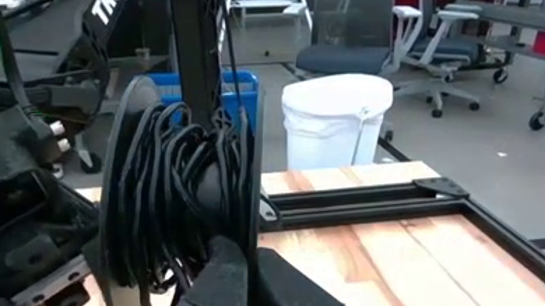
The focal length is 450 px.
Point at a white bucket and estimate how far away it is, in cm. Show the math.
Position in the image: (336, 105)
Edge pixels: (285, 125), (381, 117)
Size in the image = sqrt((381 - 285)**2 + (125 - 117)**2) = 96 px
Physical size ~ 37.2 cm
Distance = focal length * physical size / size in the image = 450 * 37.2 / 96 = 174.4 cm
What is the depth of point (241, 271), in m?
0.087
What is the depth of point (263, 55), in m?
5.009
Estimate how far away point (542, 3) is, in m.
3.123
